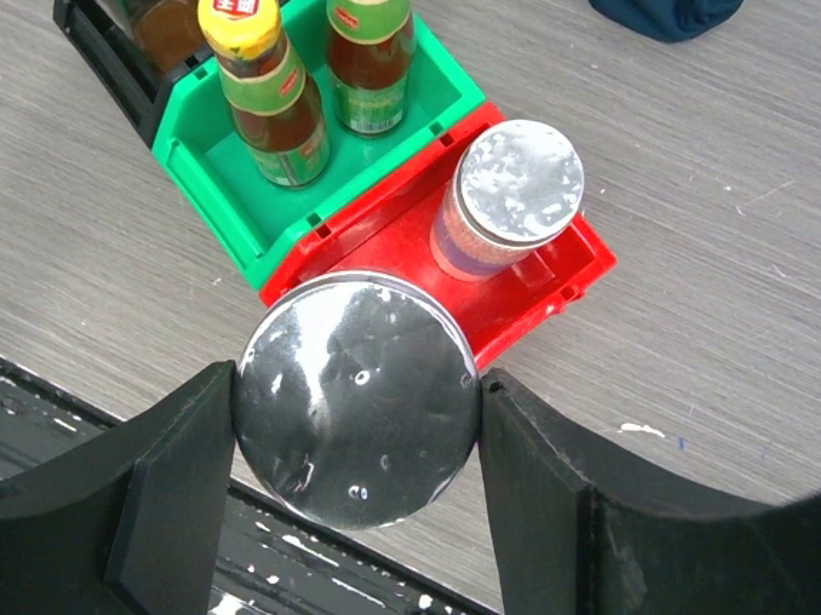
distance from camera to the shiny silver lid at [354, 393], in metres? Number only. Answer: 0.134
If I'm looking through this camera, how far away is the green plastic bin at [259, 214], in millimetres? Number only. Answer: 433
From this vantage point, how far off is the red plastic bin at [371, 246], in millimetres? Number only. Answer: 428
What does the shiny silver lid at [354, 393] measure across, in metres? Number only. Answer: 0.054
